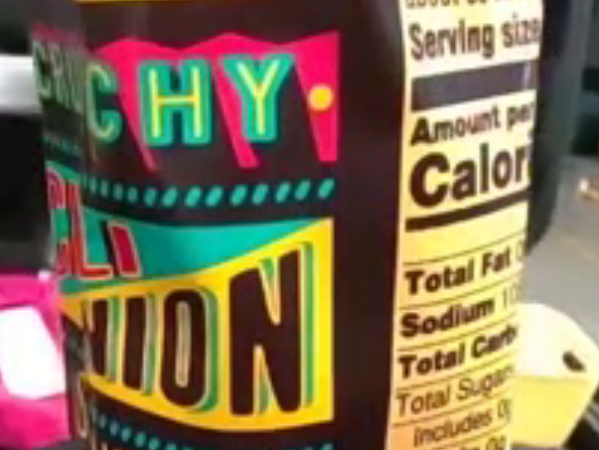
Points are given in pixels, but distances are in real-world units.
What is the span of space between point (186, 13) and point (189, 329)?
2.5 centimetres

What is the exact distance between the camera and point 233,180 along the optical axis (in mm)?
77

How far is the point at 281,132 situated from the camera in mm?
76

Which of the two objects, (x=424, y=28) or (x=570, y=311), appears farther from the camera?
(x=570, y=311)

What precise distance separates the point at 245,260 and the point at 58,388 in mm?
449

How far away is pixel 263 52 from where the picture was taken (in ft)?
0.246

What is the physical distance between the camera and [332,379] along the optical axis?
0.266ft

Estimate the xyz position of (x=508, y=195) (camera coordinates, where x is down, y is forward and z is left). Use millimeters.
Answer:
(-2, 88, -18)

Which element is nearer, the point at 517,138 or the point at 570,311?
the point at 517,138

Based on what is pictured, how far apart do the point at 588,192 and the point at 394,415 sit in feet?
18.338

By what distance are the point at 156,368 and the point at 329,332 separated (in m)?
0.015

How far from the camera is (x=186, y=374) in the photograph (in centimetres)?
8.1

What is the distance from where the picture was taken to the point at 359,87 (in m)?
0.077

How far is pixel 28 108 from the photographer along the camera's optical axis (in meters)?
0.180

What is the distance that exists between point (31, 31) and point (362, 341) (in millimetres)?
39

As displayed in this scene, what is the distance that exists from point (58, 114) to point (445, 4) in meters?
0.033

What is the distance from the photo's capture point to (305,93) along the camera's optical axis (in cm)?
7.6

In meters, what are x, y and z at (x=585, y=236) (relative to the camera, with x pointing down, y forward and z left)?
(0.067, 4.654, -1.312)

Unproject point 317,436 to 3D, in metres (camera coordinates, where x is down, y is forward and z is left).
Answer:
(0.018, 0.082, -0.001)

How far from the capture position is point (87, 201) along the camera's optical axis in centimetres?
8.2

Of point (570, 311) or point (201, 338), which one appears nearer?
point (201, 338)
